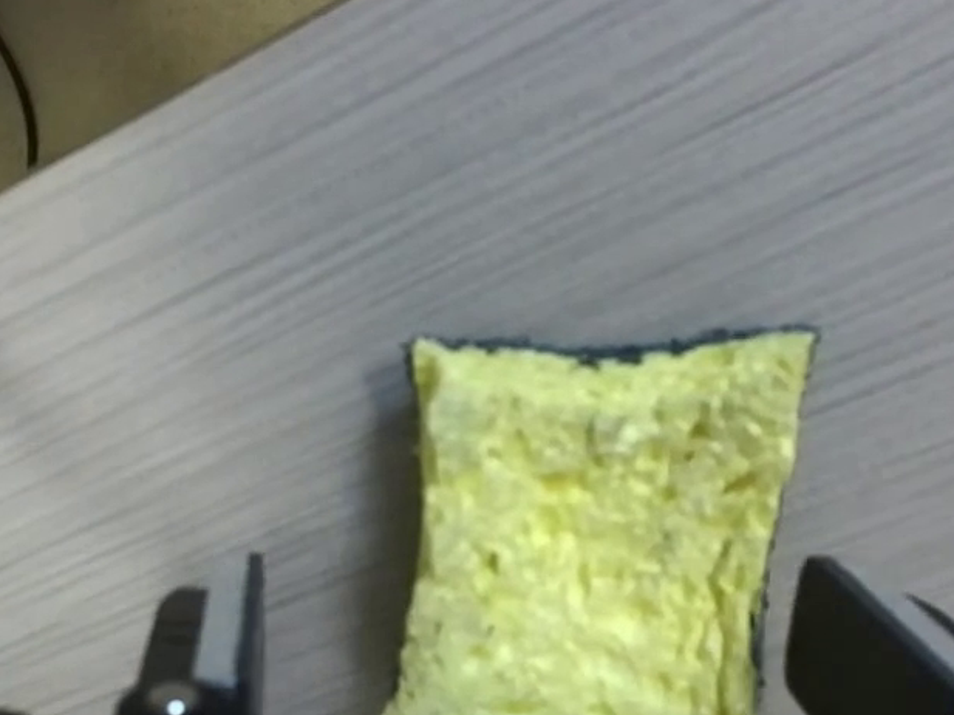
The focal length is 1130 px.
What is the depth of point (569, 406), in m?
0.143
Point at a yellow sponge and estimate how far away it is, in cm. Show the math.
Location: (603, 465)
Opposite edges: (422, 538), (766, 564)
Span in pixels = sqrt((766 - 422)**2 + (564 - 538)**2) = 345 px
Real span ~ 4.5 cm
Depth = focal length * real span / span in pixels = 1130 * 4.5 / 345 = 14.7 cm
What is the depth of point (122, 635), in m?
0.190
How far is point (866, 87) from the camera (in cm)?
14.5
